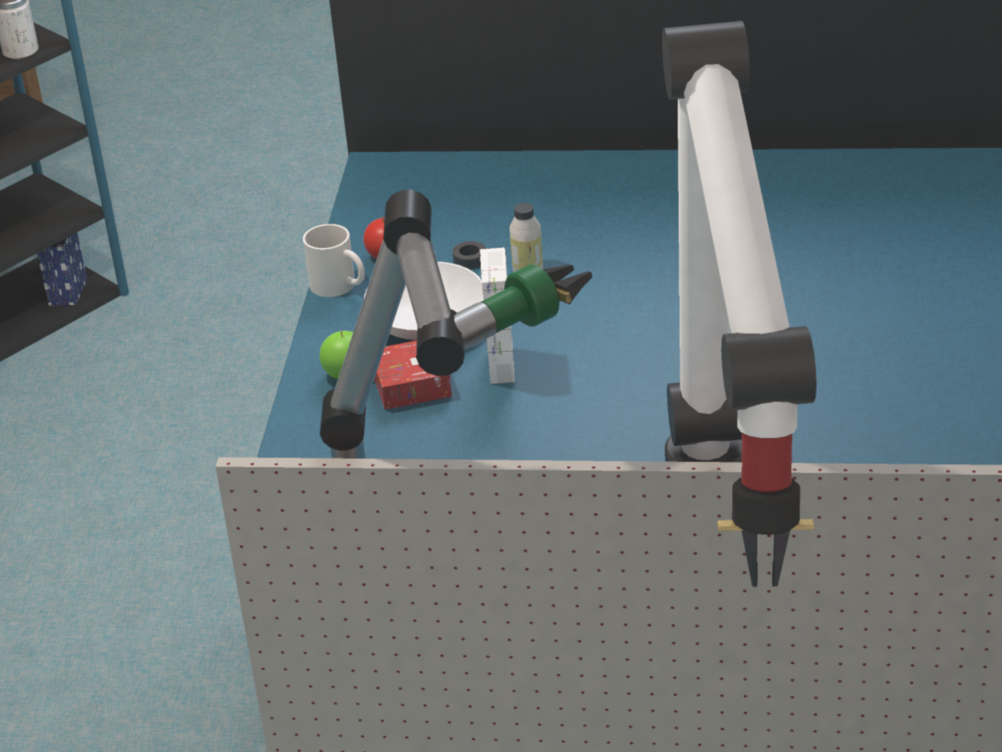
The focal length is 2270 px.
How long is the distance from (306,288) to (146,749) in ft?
4.720

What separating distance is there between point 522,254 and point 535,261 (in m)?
0.026

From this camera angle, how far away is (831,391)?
10.646 feet

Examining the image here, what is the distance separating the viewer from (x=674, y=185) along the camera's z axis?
146.75 inches

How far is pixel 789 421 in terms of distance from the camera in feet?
8.231

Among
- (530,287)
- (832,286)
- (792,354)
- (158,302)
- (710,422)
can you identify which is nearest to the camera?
(792,354)

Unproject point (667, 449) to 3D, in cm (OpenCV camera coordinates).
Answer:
(22.8, 10.0, 310.6)

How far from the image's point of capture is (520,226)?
3.487 metres

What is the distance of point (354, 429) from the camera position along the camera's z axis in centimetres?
301.5

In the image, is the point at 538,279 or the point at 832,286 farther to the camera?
the point at 832,286

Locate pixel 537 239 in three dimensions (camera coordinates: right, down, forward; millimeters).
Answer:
(56, -211, 3502)

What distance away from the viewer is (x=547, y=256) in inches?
140.97

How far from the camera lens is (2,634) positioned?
4229 millimetres

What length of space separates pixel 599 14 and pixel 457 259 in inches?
19.53

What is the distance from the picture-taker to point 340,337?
3.319m

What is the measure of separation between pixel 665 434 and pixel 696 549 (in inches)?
8.95

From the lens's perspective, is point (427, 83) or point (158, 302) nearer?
point (427, 83)
